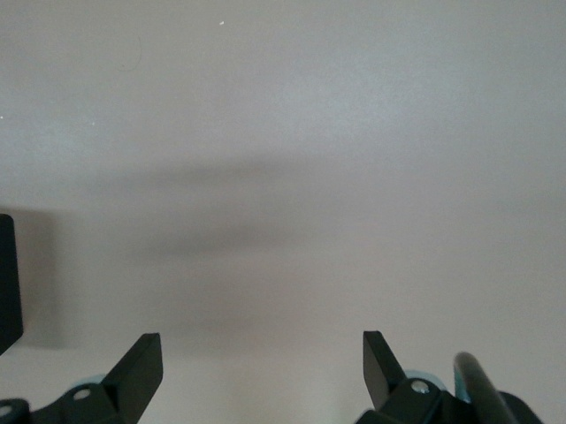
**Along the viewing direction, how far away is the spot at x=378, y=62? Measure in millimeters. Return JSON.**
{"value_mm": 478}

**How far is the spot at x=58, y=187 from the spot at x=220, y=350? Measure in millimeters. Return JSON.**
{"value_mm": 372}

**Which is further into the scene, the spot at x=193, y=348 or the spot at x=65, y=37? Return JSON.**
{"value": "spot at x=193, y=348"}

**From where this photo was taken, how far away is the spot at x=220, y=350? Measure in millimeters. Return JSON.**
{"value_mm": 586}

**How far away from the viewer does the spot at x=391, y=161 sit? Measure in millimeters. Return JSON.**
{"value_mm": 509}

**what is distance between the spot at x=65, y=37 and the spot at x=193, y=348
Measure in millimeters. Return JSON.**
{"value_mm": 519}

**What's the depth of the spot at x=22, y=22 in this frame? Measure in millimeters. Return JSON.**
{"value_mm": 481}

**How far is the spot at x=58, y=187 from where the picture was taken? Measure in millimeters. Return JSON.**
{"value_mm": 532}

